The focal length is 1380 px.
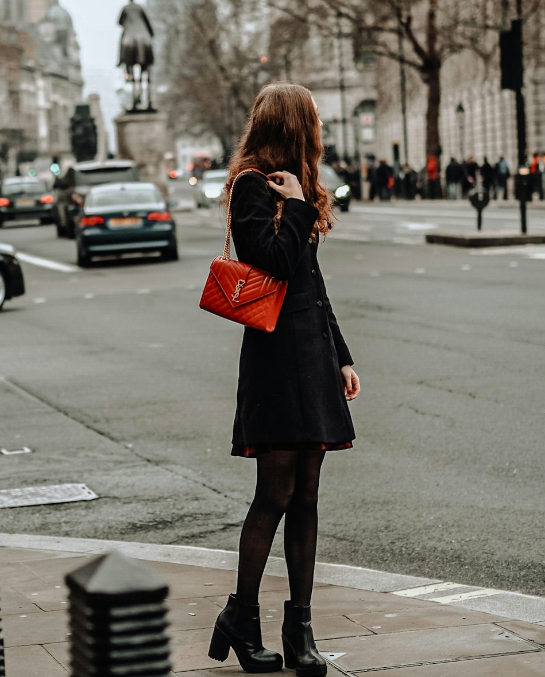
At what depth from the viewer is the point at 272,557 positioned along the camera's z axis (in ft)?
18.9

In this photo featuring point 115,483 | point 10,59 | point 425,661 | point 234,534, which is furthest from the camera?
point 10,59

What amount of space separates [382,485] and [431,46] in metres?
44.4

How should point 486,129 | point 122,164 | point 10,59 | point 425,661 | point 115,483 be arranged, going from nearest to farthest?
point 425,661
point 115,483
point 122,164
point 486,129
point 10,59

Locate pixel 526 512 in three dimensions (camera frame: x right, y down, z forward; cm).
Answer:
(117, 80, 632)

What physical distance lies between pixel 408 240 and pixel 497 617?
2370cm

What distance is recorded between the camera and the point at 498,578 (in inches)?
208

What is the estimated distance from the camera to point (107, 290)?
66.1ft

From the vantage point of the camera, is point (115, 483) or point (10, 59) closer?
point (115, 483)

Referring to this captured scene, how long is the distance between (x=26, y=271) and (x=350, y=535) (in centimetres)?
1954

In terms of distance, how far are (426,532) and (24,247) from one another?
27250 millimetres

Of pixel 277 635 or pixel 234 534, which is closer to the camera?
pixel 277 635

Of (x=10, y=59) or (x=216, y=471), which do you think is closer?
(x=216, y=471)

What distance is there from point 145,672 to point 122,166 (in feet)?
103

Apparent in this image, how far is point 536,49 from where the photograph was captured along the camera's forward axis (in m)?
44.6

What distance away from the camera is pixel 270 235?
13.4 feet

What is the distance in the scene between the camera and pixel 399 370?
10.9m

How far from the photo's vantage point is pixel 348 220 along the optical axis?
3892cm

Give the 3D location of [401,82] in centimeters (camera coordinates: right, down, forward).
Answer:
(517, -1024, 5502)

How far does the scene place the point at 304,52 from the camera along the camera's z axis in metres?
60.6

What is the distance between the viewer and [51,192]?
45.6 meters

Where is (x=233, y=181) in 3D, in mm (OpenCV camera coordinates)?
(-119, -480, 4183)

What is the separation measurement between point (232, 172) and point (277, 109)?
257 millimetres
